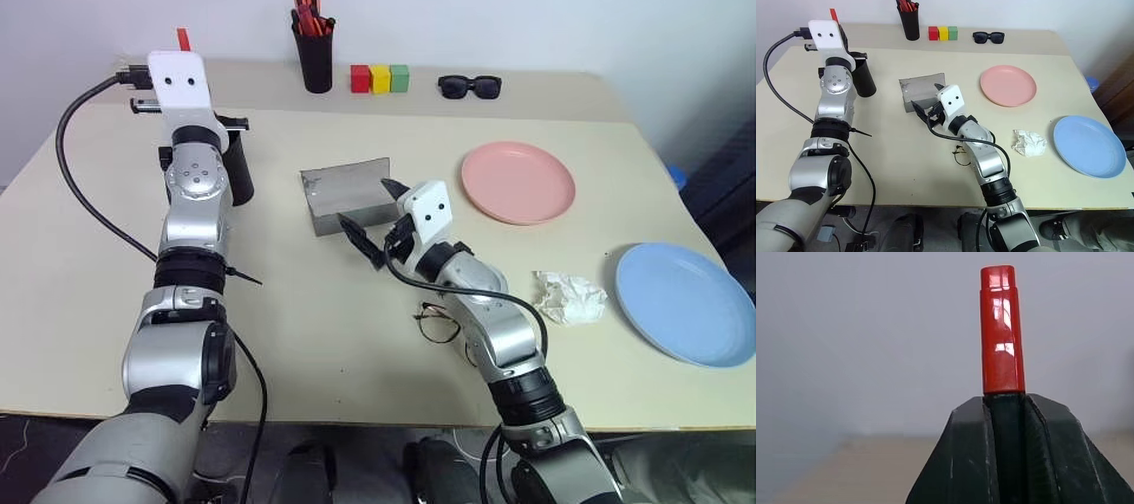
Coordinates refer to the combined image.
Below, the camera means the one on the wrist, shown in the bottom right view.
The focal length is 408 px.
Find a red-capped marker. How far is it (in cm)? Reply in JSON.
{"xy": [1001, 330], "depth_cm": 10.5}
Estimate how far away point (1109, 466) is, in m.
0.07
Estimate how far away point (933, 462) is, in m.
0.07
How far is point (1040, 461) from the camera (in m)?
0.07
